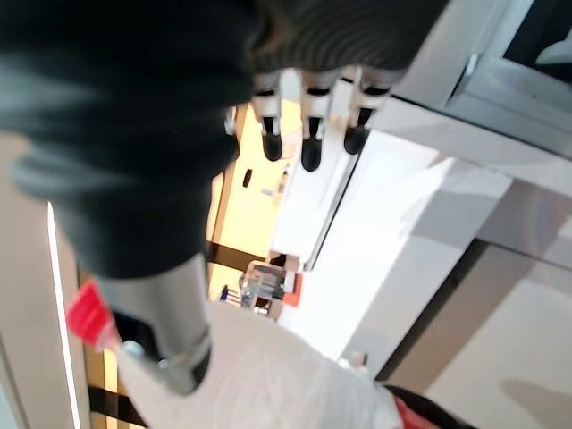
(1) What distance is point 169,296 from the camera at? Roughly is fine.
Solution: 7 cm.
(2) What is the true 3D distance from point 206,386 to point 193,222? Roughly is fine.
Solution: 10 cm.
(3) Is point 90,197 more than 7 cm from where the picture was taken?
Solution: No.
